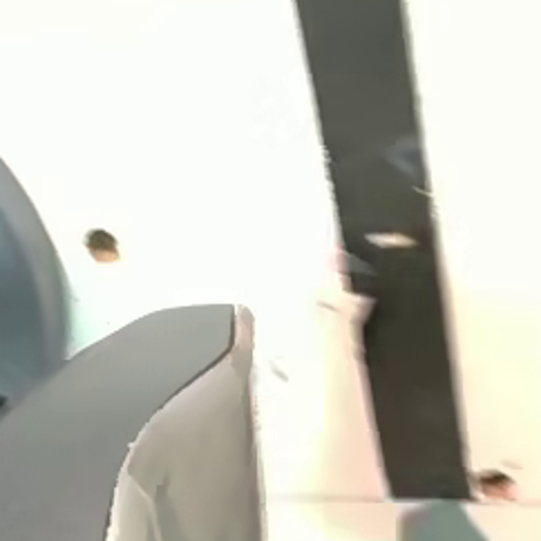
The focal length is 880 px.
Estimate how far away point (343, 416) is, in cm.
20.3
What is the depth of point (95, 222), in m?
0.190
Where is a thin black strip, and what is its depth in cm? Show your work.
Pixel: (369, 195)
Endpoints: (334, 185), (426, 169)
Apparent size = √((426 − 334)² + (185 − 169)²) = 93 px
Actual size ≈ 1.8 cm
Depth = focal length × actual size ÷ apparent size = 880 × 1.8 ÷ 93 = 17.0 cm
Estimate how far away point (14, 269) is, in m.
0.190
